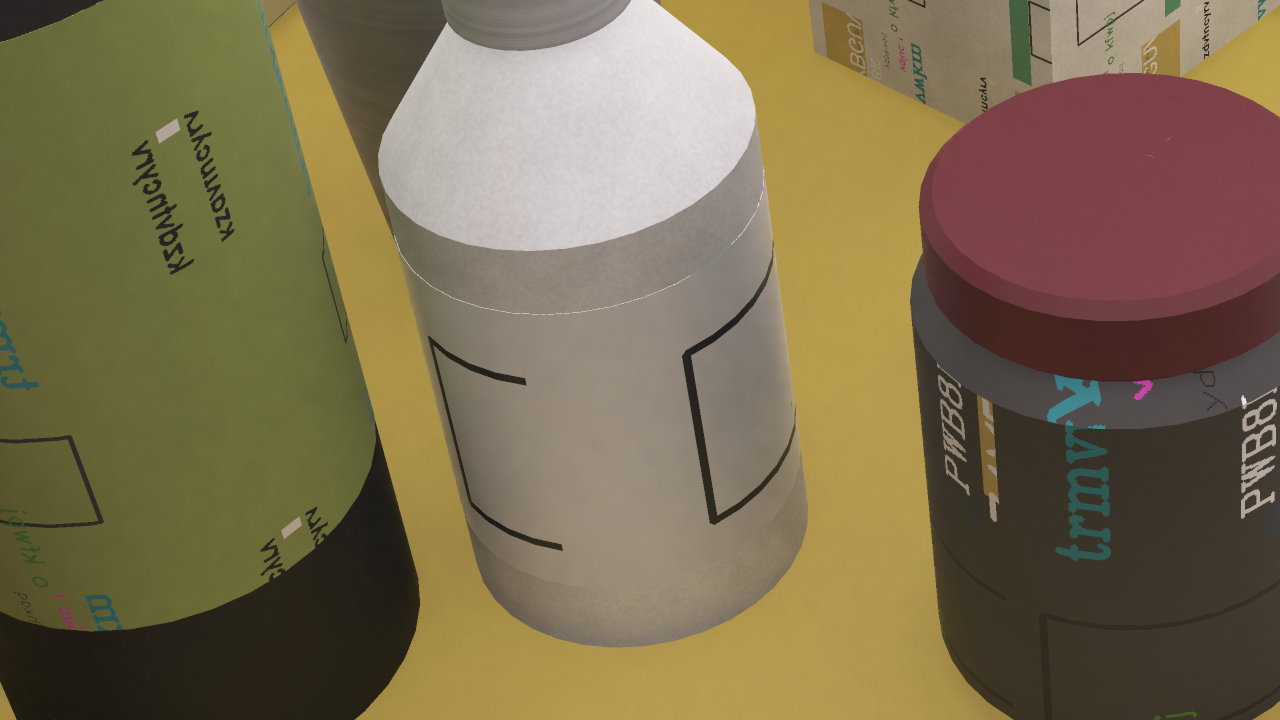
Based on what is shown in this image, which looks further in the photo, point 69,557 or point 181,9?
point 69,557

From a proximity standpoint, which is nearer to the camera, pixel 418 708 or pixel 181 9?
pixel 181 9

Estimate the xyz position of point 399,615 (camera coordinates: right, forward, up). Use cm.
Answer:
(-4.2, 45.9, -4.5)

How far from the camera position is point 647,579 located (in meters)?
0.447

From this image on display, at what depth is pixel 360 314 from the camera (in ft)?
1.769

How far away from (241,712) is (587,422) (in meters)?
0.077

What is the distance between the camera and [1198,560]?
391 millimetres

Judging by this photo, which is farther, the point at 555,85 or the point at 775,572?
the point at 775,572

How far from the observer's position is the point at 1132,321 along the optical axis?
1.192 feet

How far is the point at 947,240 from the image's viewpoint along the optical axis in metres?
0.379

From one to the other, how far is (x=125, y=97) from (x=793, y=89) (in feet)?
0.787

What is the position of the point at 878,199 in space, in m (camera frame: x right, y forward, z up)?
(0.049, 0.545, 0.033)

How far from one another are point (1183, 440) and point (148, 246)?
0.496 ft

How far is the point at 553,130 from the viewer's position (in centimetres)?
39.9

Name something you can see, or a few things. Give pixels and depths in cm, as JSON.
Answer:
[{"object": "jar", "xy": [1106, 399], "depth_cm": 37.4}]

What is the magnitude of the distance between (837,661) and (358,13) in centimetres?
14.8

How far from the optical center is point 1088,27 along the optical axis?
0.530 m

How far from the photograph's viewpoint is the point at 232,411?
40.3 cm
